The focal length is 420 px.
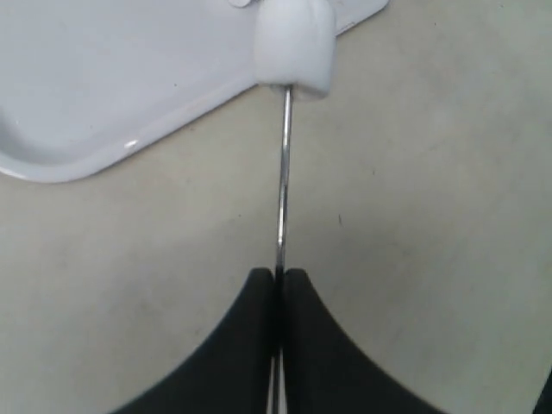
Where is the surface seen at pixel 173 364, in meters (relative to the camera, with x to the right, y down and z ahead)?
(-0.039, 0.069, 0.167)

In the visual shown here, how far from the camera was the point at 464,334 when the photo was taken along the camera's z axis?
0.237 meters

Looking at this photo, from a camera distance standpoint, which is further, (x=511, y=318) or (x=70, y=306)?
(x=511, y=318)

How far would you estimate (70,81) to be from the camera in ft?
0.583

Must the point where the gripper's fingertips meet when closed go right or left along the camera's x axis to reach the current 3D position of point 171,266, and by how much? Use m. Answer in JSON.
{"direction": "left", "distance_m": 0.045}

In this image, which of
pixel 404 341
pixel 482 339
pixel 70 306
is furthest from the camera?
pixel 482 339

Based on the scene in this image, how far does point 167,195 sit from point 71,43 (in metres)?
0.076

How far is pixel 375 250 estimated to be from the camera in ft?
0.740

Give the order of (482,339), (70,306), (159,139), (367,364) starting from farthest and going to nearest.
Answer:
(482,339) > (159,139) > (70,306) > (367,364)

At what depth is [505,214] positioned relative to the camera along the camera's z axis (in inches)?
11.06

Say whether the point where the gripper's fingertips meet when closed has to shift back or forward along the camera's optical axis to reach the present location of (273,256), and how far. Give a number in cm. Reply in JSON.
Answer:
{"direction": "forward", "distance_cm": 7.9}

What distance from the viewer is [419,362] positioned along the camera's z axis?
219 millimetres

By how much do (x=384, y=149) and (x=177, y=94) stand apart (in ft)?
0.400

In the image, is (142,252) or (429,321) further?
(429,321)

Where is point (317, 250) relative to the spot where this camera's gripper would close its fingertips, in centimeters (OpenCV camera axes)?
(2.0, -0.1, 9.0)

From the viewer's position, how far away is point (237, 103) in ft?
0.695

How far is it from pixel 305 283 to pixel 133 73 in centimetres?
13.3

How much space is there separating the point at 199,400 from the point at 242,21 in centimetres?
20.3

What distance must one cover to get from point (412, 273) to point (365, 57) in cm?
13.1

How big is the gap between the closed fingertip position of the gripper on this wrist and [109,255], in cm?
8.2

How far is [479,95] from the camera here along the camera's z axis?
0.303 metres

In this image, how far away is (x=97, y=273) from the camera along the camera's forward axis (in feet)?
0.536

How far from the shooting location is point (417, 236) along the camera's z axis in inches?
9.50

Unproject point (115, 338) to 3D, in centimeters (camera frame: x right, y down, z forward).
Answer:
(-6.0, 5.6, 16.0)

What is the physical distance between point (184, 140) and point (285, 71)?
0.102 metres

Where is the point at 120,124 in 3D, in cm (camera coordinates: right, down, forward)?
(-6.6, -2.7, 18.1)

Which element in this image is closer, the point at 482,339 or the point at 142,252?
the point at 142,252
